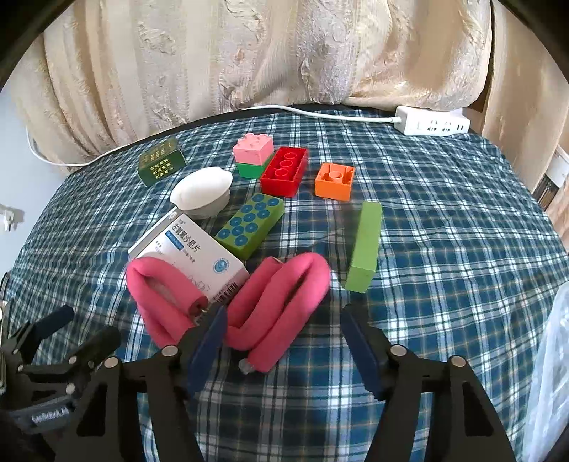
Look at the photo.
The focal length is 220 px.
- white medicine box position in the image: (189, 249)
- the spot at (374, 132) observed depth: 28.1 centimetres
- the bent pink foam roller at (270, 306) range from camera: 12.8 centimetres
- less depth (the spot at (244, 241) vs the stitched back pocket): Not in the image
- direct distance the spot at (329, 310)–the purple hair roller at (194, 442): Purple hair roller not visible
